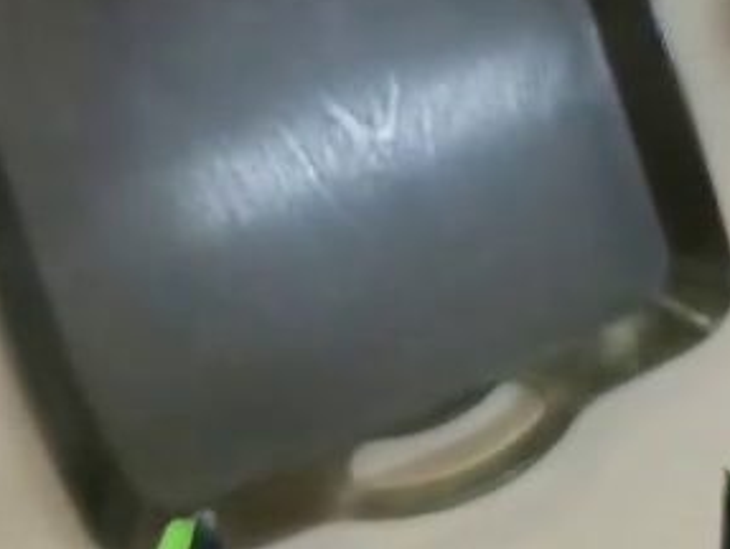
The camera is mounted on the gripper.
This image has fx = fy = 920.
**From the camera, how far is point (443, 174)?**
approx. 0.371 meters

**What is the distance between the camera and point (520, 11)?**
approx. 0.370 meters

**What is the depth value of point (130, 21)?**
approx. 0.335 meters

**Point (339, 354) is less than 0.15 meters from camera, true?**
nope

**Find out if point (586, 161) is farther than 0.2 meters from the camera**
yep

